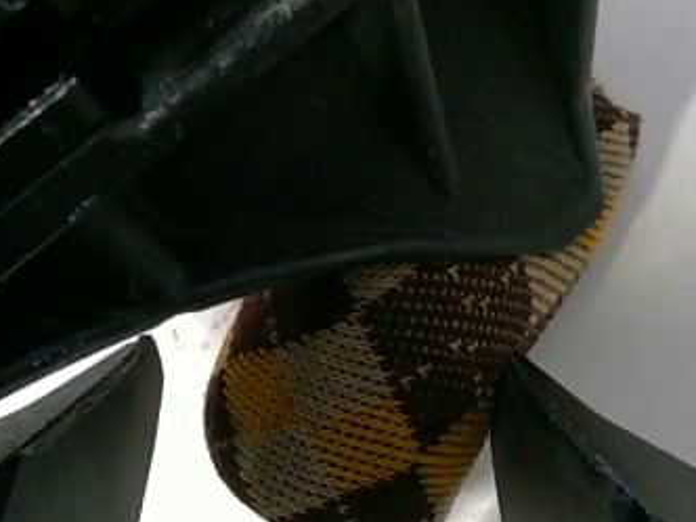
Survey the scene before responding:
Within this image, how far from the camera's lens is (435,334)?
124 mm

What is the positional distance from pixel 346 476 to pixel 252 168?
55mm

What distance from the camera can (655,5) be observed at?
15.8 centimetres

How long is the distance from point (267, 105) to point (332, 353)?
0.047 m

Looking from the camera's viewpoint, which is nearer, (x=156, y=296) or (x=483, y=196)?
(x=156, y=296)

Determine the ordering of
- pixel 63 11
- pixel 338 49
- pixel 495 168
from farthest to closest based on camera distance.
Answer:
pixel 495 168, pixel 338 49, pixel 63 11

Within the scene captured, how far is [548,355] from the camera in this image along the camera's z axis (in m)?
0.163

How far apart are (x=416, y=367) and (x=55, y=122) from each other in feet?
0.241

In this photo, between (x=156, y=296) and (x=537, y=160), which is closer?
(x=156, y=296)

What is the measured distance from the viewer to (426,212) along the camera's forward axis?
112 millimetres

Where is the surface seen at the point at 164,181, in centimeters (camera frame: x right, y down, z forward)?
(-2.0, -0.8, 8.8)

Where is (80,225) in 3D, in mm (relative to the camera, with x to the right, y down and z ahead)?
(-25, -3, 77)

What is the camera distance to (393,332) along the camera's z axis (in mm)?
123

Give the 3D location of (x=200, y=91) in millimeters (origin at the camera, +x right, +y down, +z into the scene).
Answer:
(-12, -14, 68)

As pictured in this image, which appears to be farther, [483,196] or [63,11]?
[483,196]

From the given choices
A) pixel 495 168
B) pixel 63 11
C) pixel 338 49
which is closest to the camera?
pixel 63 11

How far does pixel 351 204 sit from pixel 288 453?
0.147 feet

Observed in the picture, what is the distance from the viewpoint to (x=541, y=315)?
0.136m

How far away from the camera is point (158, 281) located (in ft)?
0.280

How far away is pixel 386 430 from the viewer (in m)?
0.125

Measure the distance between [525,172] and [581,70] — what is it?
0.017 m

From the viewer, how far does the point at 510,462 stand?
0.131 m

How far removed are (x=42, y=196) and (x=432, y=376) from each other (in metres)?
0.073
